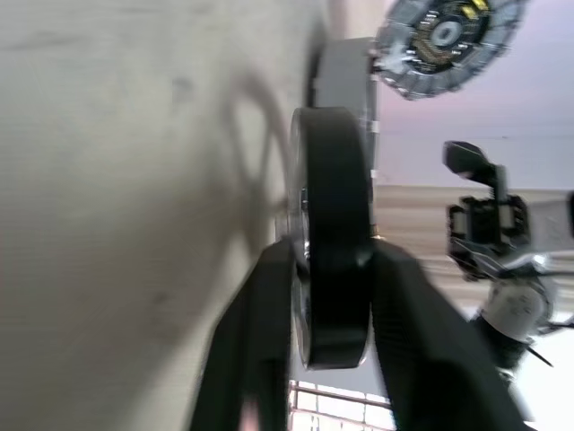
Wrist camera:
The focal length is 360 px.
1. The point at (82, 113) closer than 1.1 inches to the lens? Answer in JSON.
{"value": false}
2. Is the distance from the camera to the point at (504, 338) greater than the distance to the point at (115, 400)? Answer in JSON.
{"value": true}
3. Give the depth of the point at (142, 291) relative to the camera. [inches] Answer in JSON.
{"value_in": 3.1}
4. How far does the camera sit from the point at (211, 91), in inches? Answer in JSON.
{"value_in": 3.9}
